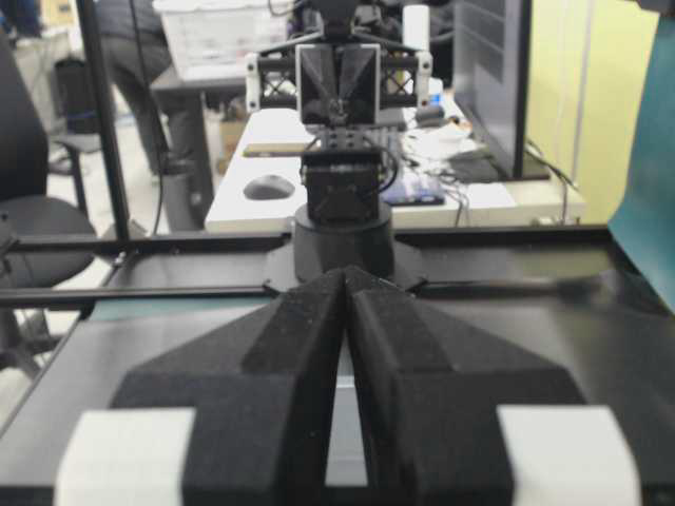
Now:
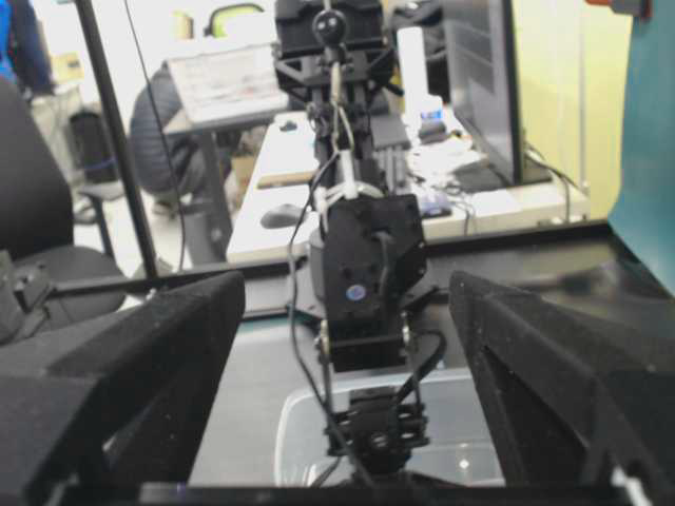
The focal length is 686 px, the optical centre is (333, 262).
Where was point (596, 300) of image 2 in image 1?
[591, 310]
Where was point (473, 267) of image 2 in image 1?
[464, 261]
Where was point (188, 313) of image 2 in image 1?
on the gripper
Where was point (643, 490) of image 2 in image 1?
on the gripper
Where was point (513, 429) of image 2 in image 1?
on the gripper
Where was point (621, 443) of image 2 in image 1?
on the gripper
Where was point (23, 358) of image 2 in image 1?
on the gripper
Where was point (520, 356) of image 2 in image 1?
on the gripper
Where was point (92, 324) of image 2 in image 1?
on the gripper
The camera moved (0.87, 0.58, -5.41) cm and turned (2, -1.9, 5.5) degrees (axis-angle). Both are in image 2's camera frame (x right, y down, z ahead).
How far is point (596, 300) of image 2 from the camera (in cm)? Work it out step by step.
Match in image 1: (591, 310)
Lens distortion: small
Corrected for the turn = (591, 310) rotated by (-2, 1.9, -5.5) degrees = (623, 308)
Disparity in x = 623 - 596 = 27 px
Pixels from centre = 623 - 333 = 290 px
Depth = (focal length × move right - pixels from centre × move ahead) / disparity = (686 × 0.87 - 290 × (-5.41)) / 27 = (596.82 - (-1568.9)) / 27 = 2165.72 / 27 = 80.2 cm
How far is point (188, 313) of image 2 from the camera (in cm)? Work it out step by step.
Match in image 1: it moves with the camera, so can't triangulate
Depth ≈ 12.8 cm
